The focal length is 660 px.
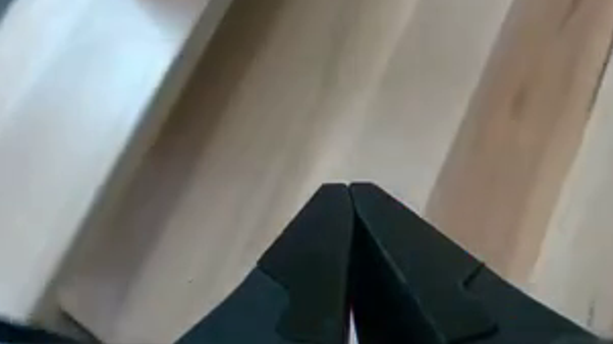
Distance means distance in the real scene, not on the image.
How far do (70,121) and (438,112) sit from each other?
0.179 metres

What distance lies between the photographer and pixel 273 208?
28.3cm

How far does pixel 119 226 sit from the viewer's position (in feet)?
1.101

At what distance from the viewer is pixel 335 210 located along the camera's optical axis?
0.095 metres

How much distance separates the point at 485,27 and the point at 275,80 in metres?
0.104

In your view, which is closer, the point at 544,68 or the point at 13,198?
the point at 544,68

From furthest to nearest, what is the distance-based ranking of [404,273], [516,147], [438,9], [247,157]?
[247,157]
[438,9]
[516,147]
[404,273]

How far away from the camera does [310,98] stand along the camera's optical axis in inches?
11.72

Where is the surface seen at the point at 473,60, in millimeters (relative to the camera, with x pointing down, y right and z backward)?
(-44, 65, -256)

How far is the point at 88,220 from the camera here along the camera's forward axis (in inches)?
10.96

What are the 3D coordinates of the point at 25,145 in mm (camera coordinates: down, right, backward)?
(-14, -144, -335)

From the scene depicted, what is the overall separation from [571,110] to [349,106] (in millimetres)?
92

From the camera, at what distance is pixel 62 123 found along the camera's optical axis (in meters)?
0.323

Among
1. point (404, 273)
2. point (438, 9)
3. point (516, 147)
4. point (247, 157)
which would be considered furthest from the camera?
point (247, 157)

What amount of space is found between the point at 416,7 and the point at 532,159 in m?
0.094

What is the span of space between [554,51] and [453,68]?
3.9 cm

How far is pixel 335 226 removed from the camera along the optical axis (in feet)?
0.290

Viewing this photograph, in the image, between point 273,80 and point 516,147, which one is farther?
point 273,80

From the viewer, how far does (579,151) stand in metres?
0.217

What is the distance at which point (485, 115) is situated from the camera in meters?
0.243

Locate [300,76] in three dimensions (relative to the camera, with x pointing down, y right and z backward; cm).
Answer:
(-4.5, -0.3, -30.7)

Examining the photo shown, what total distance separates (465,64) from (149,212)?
16.8 centimetres

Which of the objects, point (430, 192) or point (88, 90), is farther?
point (88, 90)
